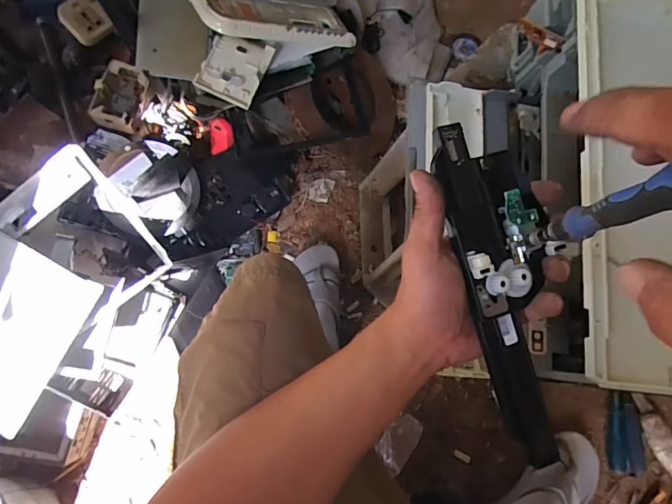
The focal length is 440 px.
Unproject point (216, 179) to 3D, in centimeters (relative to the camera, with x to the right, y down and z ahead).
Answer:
(-22.8, -13.8, 83.0)

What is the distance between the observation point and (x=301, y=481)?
0.27 meters

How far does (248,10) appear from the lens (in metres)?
0.68

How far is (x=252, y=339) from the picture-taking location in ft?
1.09

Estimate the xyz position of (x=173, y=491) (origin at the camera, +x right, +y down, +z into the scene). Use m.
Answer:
(-0.102, 0.151, 0.273)

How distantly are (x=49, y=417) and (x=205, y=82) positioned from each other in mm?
657

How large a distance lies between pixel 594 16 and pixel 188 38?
614 millimetres

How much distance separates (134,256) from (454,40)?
2.823 feet

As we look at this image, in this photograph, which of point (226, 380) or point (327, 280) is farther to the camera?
point (327, 280)

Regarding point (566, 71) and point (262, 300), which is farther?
point (566, 71)

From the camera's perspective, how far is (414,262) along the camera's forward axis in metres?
0.28

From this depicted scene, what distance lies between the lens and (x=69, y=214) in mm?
709

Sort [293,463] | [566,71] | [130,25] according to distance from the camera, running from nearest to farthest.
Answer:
1. [293,463]
2. [566,71]
3. [130,25]

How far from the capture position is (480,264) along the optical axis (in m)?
0.28

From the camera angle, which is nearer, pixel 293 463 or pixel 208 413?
pixel 293 463

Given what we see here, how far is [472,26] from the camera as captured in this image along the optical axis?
107.8 centimetres

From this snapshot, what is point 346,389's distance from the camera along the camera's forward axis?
287 millimetres

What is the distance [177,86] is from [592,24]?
2.278 feet

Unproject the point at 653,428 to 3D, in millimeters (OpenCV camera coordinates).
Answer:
(560, 311, 768)

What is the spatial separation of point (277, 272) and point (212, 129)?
573mm

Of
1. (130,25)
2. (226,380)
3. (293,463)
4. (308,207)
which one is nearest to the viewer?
(293,463)

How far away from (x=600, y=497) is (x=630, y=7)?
2.525 ft

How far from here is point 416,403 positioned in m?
0.80
